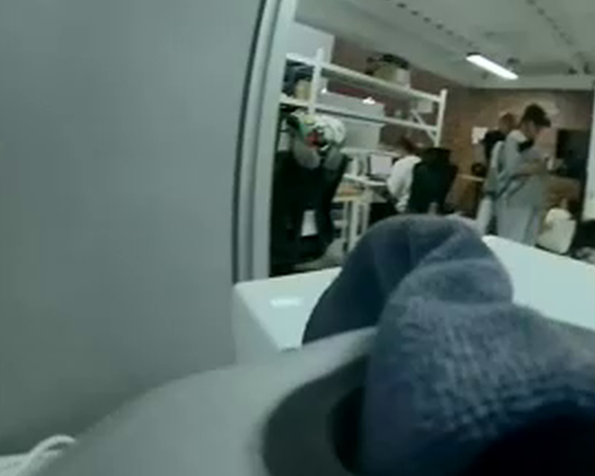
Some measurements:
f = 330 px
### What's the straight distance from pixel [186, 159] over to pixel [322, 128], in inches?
57.6 in

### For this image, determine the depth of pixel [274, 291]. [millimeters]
332 mm

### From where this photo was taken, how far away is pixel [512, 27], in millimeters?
2865 mm

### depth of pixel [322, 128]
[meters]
1.833 m

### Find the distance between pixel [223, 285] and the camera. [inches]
22.4 in

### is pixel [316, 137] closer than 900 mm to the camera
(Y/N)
N

